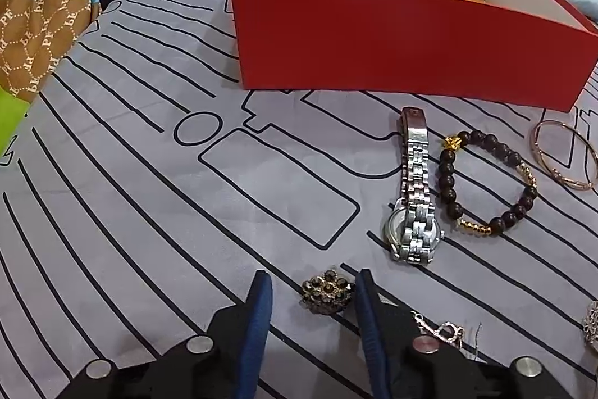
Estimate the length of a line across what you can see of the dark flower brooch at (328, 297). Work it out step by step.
Actual size ≈ 1.6 cm
Endpoints: (318, 274), (335, 314)
Size in pixels = √((335 - 318)² + (314 - 274)²) = 43 px
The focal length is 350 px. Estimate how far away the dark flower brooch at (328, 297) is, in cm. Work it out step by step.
Depth = focal length × actual size / size in pixels = 350 × 1.6 / 43 = 13.0 cm
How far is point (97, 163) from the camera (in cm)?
15.6
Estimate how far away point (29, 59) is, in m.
0.26
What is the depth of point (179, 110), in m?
0.18
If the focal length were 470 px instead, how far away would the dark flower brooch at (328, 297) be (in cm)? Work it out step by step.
Depth = focal length × actual size / size in pixels = 470 × 1.6 / 43 = 17.5 cm
